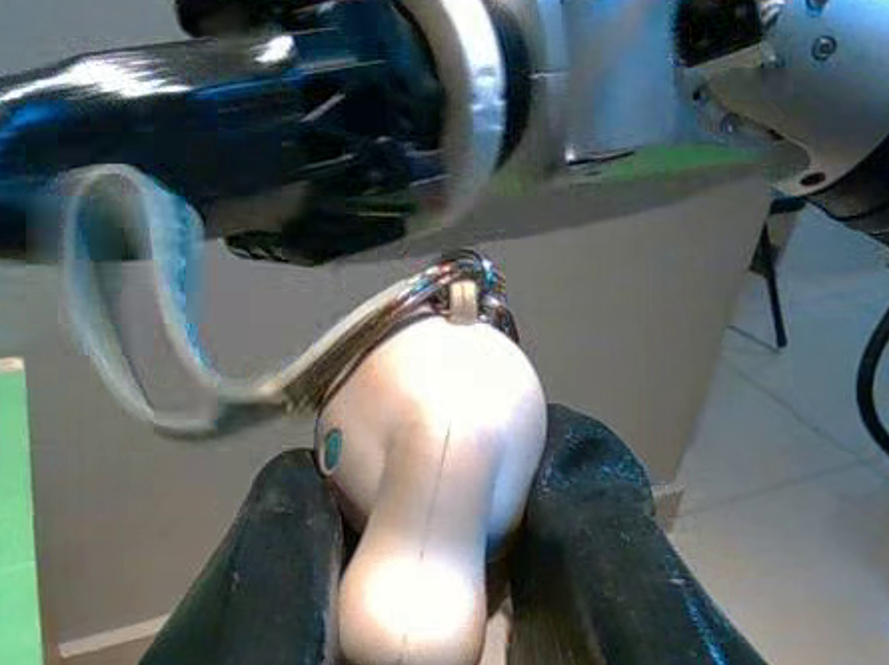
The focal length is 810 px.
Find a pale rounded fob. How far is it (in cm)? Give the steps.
Position in the image: (432, 434)
Edges: (323, 472), (513, 529)
Apparent size = sqrt((513 - 323)**2 + (529 - 472)**2) = 198 px
True size ~ 2.0 cm
Distance = focal length * true size / apparent size = 810 * 2.0 / 198 = 8.2 cm
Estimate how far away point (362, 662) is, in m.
0.073
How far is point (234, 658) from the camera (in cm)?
6.1
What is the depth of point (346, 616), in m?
0.073
